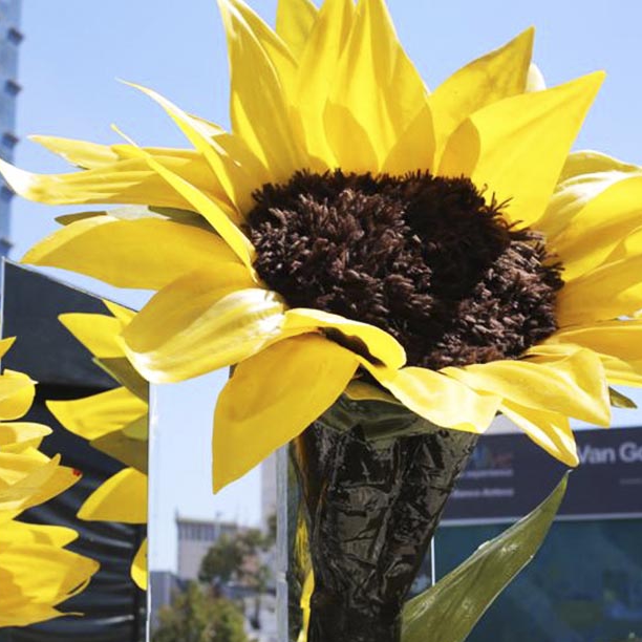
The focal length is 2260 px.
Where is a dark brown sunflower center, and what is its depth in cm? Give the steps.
Pixel: (409, 263)
Edge pixels: (250, 214), (553, 308)
Span in pixels = √((553 - 250)² + (308 - 214)²) = 317 px
Actual span ≈ 34.4 cm
Distance from the camera = focal length × actual span / span in pixels = 2260 × 34.4 / 317 = 245.2 cm
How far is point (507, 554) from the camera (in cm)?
249.7
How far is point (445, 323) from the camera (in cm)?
241.1
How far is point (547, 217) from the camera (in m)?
2.61
